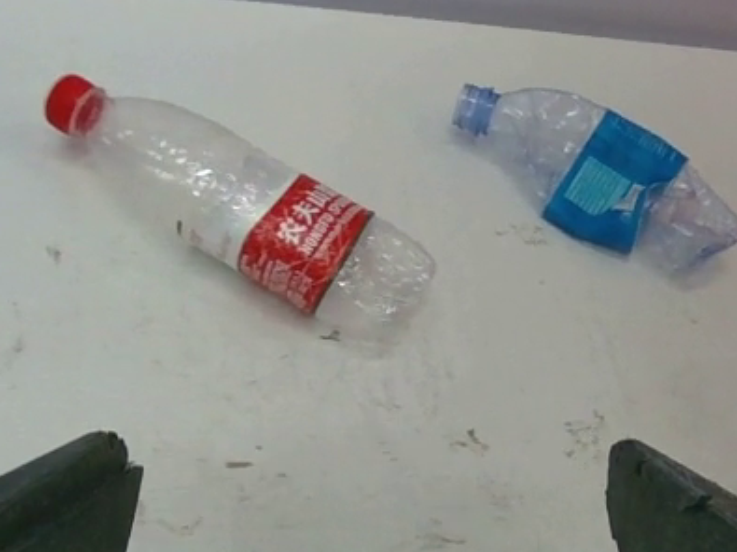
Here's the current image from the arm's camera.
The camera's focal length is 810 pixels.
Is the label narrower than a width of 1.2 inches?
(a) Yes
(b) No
b
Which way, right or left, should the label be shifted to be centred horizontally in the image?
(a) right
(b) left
b
